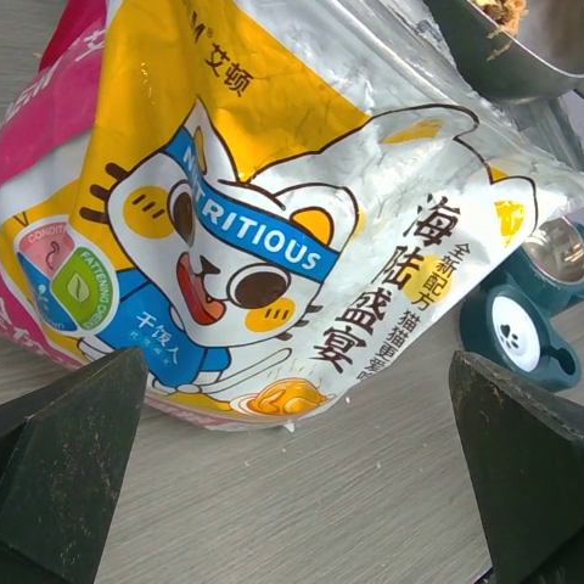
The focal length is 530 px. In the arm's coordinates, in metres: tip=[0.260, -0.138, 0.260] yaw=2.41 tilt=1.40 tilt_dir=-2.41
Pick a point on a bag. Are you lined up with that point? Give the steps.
Bag: at (250, 187)
Going straight down, the gripper lands at: (100, 481)
Error right in the picture ≈ -0.011 m (measured parallel to the ground, though from here the point appears right of the landing spot)
Error up in the picture ≈ 0.065 m
Picture right, in the arm's axes = (cos(yaw), sin(yaw)) = (cos(2.41), sin(2.41)) = (-0.744, 0.668)
Picture up, in the arm's axes = (-sin(yaw), cos(yaw)) = (-0.668, -0.744)
Move = error right · picture right + error up · picture up = -0.011 · (-0.744, 0.668) + 0.065 · (-0.668, -0.744) = (-0.035, -0.056) m
New position = tip + move = (0.260, -0.138) + (-0.035, -0.056) = (0.225, -0.194) m
Length of the move = √((-0.035)² + (-0.056)²) = 0.066 m
Lined up (within 0.02 m)? 0.066 ≥ 0.02, so no
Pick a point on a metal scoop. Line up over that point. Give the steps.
Metal scoop: at (526, 67)
Going straight down, the gripper lands at: (100, 481)
Error right in the picture ≈ 0.071 m
Error up in the picture ≈ 0.114 m
Picture right, in the arm's axes = (cos(yaw), sin(yaw)) = (cos(2.41), sin(2.41)) = (-0.744, 0.668)
Picture up, in the arm's axes = (-sin(yaw), cos(yaw)) = (-0.668, -0.744)
Move = error right · picture right + error up · picture up = 0.071 · (-0.744, 0.668) + 0.114 · (-0.668, -0.744) = (-0.129, -0.037) m
New position = tip + move = (0.260, -0.138) + (-0.129, -0.037) = (0.131, -0.175) m
Length of the move = √((-0.129)² + (-0.037)²) = 0.134 m
Lined up already (within 0.02 m)? 0.134 ≥ 0.02, so no
